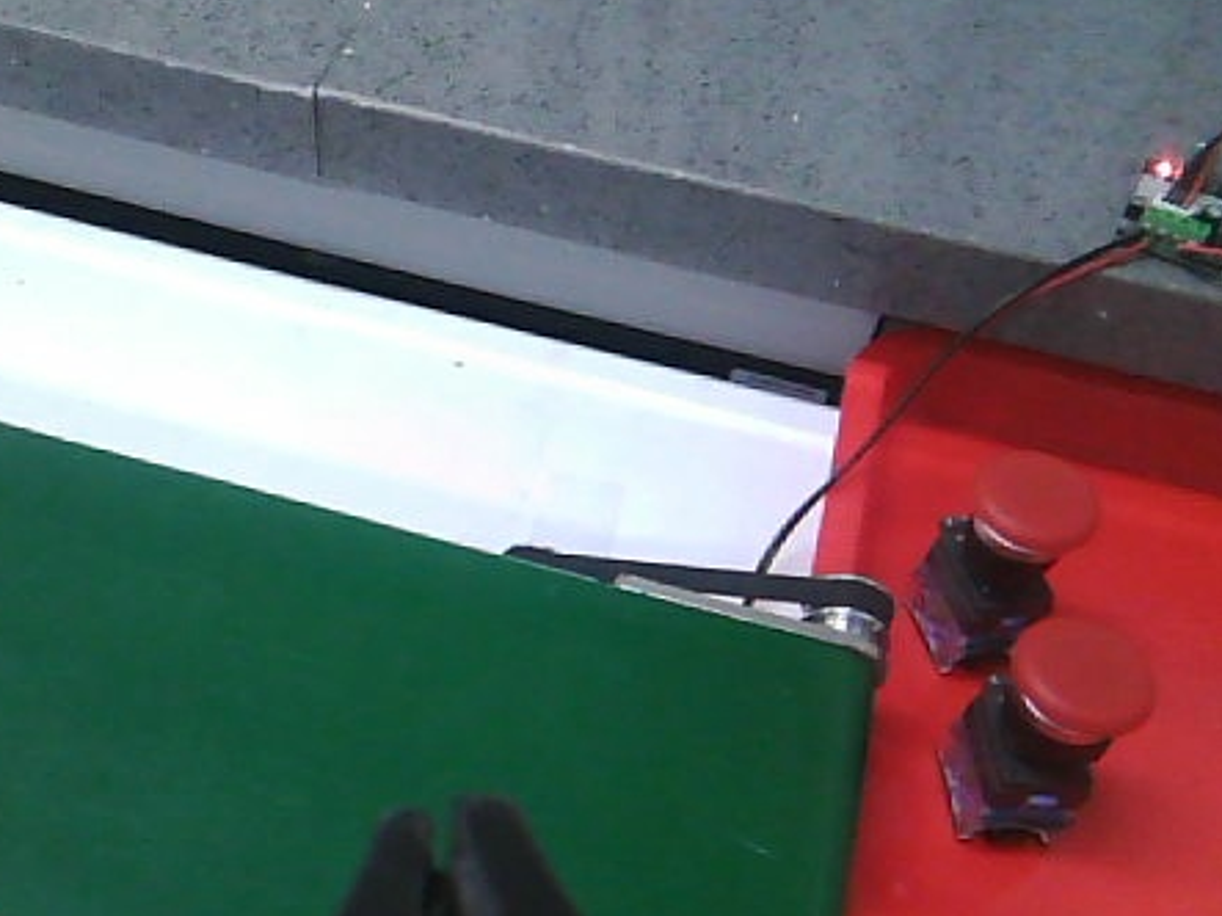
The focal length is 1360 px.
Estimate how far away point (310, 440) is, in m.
0.52
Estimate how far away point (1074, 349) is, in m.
0.47
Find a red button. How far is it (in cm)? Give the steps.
Position in the image: (1085, 682)
Edges: (1054, 618), (1113, 737)
Apparent size = √((1113 − 1054)² + (737 − 618)²) = 133 px
True size ≈ 3.5 cm
Depth = focal length × true size ÷ apparent size = 1360 × 3.5 ÷ 133 = 35.8 cm
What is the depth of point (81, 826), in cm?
34.4
